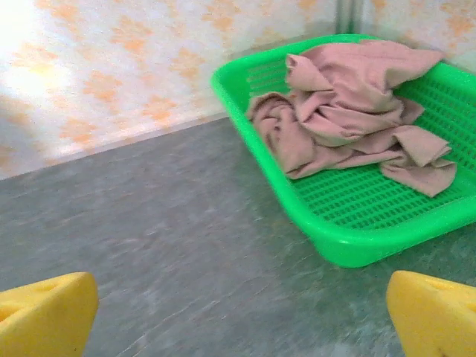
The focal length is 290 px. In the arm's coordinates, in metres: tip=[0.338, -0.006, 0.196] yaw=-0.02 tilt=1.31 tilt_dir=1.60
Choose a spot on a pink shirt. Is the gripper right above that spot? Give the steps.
Pink shirt: at (349, 111)
Going straight down, the gripper lands: below the picture
Gap right in the picture ~ 0.111 m
Gap up in the picture ~ 0.262 m
Picture right, in the arm's axes = (cos(yaw), sin(yaw)) = (cos(-0.02), sin(-0.02)) = (1.000, -0.020)
Picture up, in the arm's axes = (-sin(yaw), cos(yaw)) = (0.020, 1.000)
Move = gap right * picture right + gap up * picture up = 0.111 * (1.000, -0.020) + 0.262 * (0.020, 1.000) = (0.116, 0.260) m
Target = tip + move = (0.338, -0.006) + (0.116, 0.260) = (0.454, 0.254) m
Distance to move = sqrt(0.116**2 + 0.260**2) = 0.285 m
Lined up (within 0.02 m)? 0.285 >= 0.02, so no
